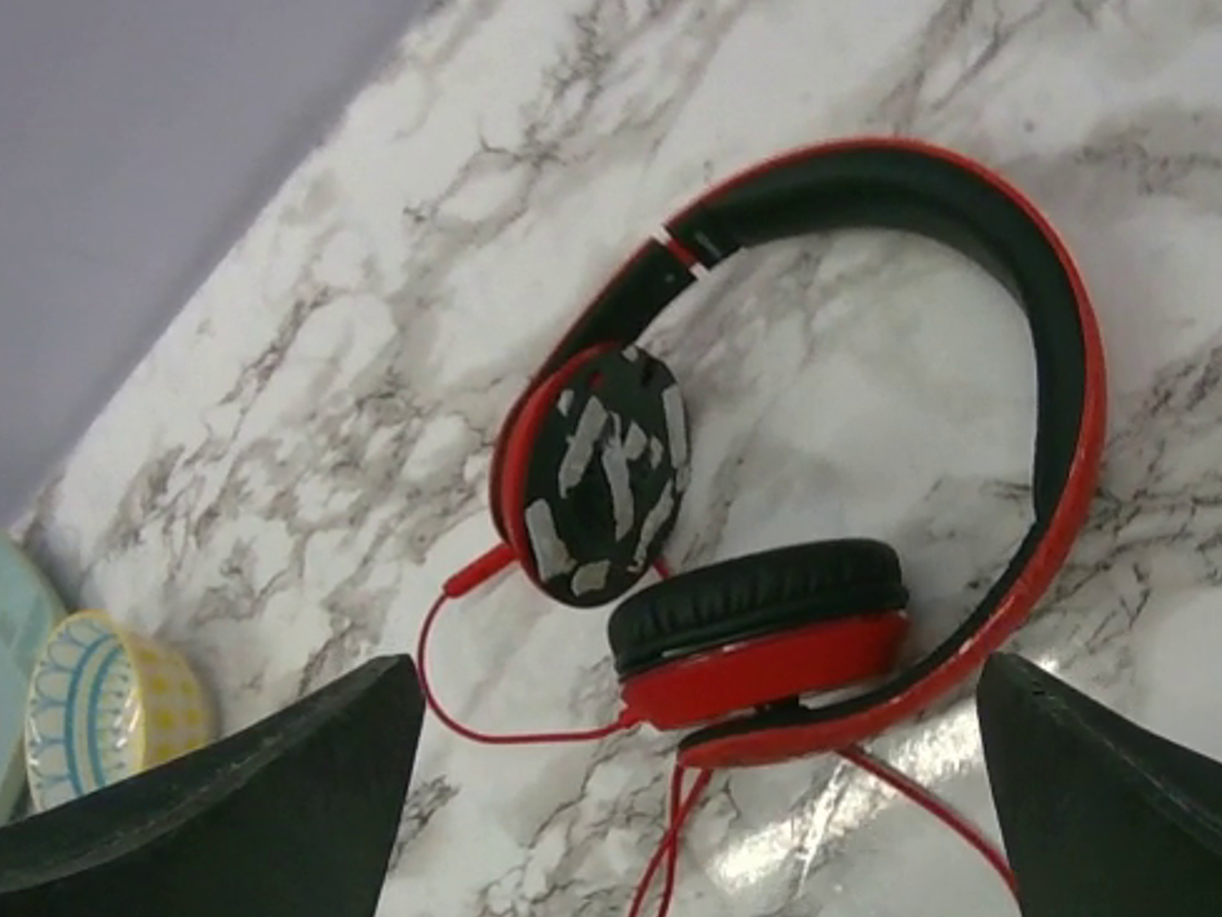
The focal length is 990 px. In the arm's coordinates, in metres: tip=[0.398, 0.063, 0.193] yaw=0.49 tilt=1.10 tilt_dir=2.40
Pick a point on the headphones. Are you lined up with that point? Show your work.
Headphones: pixel (732, 650)
Spot straight below the gripper: (1038, 679)
Gap right in the image: about -0.052 m
Gap up in the image: about 0.009 m
Image right, in the arm's axes = (cos(yaw), sin(yaw)) = (cos(0.49), sin(0.49)) = (0.882, 0.471)
Image up, in the arm's axes = (-sin(yaw), cos(yaw)) = (-0.471, 0.882)
Move = gap right * image right + gap up * image up = -0.052 * (0.882, 0.471) + 0.009 * (-0.471, 0.882) = (-0.050, -0.017) m
Target = tip + move = (0.398, 0.063) + (-0.050, -0.017) = (0.348, 0.046) m
Distance to move = sqrt((-0.050)^2 + (-0.017)^2) = 0.053 m
Lined up (within 0.02 m)? 0.053 >= 0.02, so no
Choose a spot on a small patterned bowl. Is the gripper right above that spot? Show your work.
Small patterned bowl: pixel (141, 705)
Spot straight below the gripper: (1038, 679)
Gap right in the image: about -0.405 m
Gap up in the image: about -0.006 m
Image right, in the arm's axes = (cos(yaw), sin(yaw)) = (cos(0.49), sin(0.49)) = (0.882, 0.471)
Image up, in the arm's axes = (-sin(yaw), cos(yaw)) = (-0.471, 0.882)
Move = gap right * image right + gap up * image up = -0.405 * (0.882, 0.471) + (-0.006) * (-0.471, 0.882) = (-0.354, -0.196) m
Target = tip + move = (0.398, 0.063) + (-0.354, -0.196) = (0.044, -0.133) m
Distance to move = sqrt((-0.354)^2 + (-0.196)^2) = 0.405 m
Lined up (within 0.02 m)? 0.405 >= 0.02, so no
